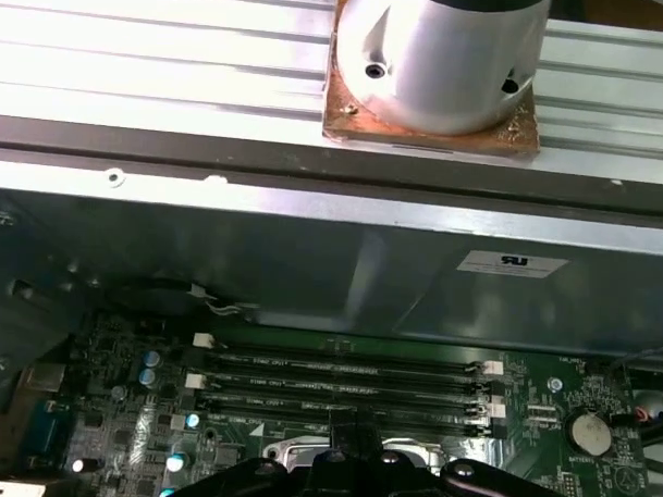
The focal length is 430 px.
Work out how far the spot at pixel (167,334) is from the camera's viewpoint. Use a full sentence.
In camera coordinates, the spot at pixel (167,334) has a depth of 9.1 inches.
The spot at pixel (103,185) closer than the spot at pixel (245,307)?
yes
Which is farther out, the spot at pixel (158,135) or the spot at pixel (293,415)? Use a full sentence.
When the spot at pixel (158,135) and the spot at pixel (293,415) are compared by camera distance, the farther is the spot at pixel (293,415).
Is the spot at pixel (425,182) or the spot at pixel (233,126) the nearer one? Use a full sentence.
In the depth comparison of the spot at pixel (425,182) and the spot at pixel (233,126), the closer one is the spot at pixel (425,182).
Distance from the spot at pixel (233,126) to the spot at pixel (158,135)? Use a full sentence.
The distance from the spot at pixel (158,135) to the spot at pixel (233,126) is 9.0 inches.
